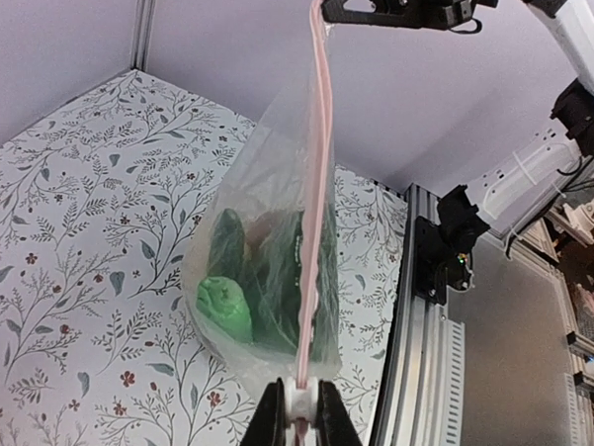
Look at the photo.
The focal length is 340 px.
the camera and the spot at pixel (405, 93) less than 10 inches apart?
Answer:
nope
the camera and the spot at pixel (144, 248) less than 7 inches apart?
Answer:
nope
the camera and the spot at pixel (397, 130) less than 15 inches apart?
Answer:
nope
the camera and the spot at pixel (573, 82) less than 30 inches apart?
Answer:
yep
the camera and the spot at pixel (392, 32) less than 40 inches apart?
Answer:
yep
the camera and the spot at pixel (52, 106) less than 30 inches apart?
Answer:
yep
